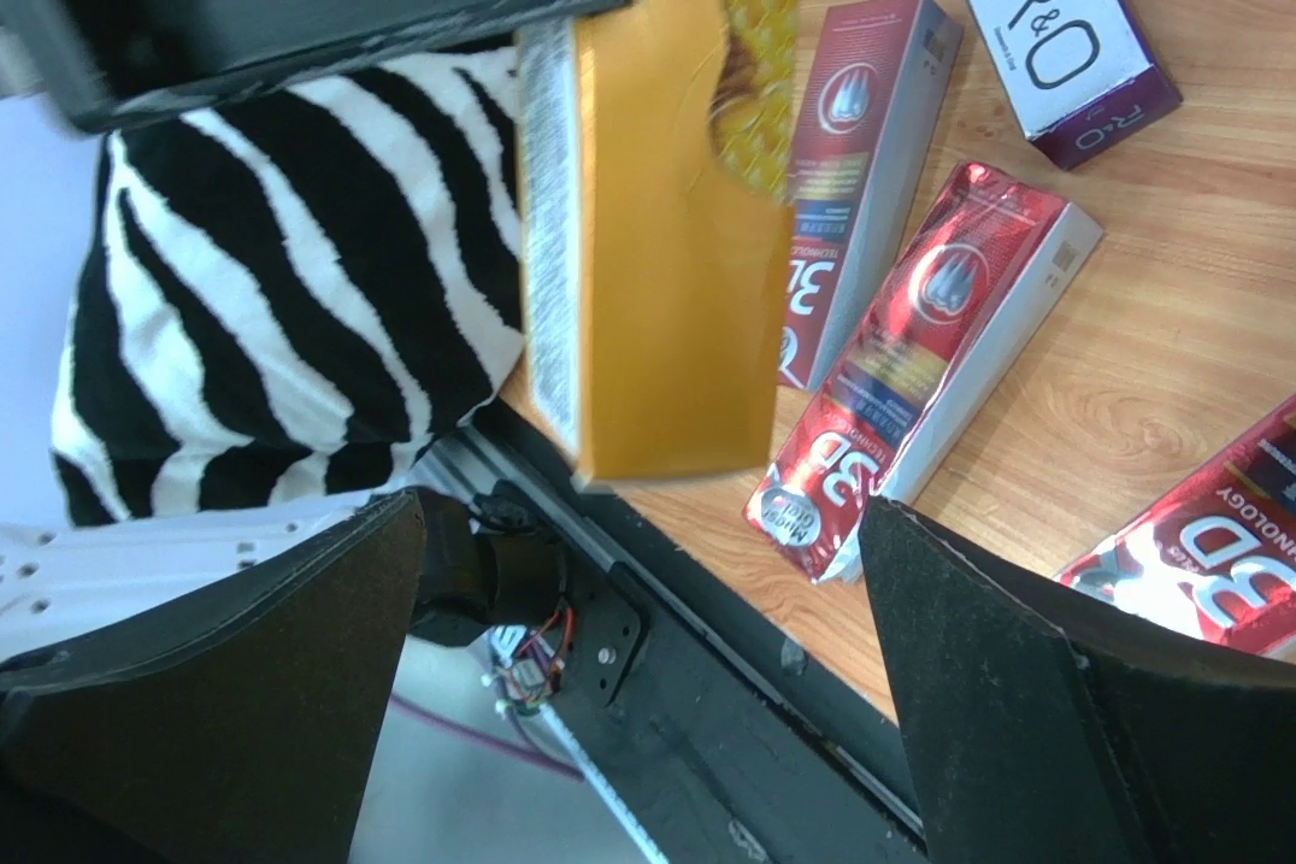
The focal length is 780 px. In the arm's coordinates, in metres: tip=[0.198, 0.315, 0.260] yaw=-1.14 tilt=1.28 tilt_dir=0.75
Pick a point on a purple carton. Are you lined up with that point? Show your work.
Purple carton: at (1081, 74)
Going straight down, the gripper lands at: (1083, 576)
Offset right in the image ≈ 0.039 m
Offset up in the image ≈ 0.189 m
Image right, in the arm's axes = (cos(yaw), sin(yaw)) = (cos(-1.14), sin(-1.14)) = (0.418, -0.909)
Image up, in the arm's axes = (-sin(yaw), cos(yaw)) = (0.909, 0.418)
Move = offset right × image right + offset up × image up = 0.039 × (0.418, -0.909) + 0.189 × (0.909, 0.418) = (0.188, 0.044) m
Target = tip + move = (0.198, 0.315) + (0.188, 0.044) = (0.386, 0.359) m
Length of the move = √(0.188² + 0.044²) = 0.193 m
Lined up (within 0.02 m)? 0.193 ≥ 0.02, so no
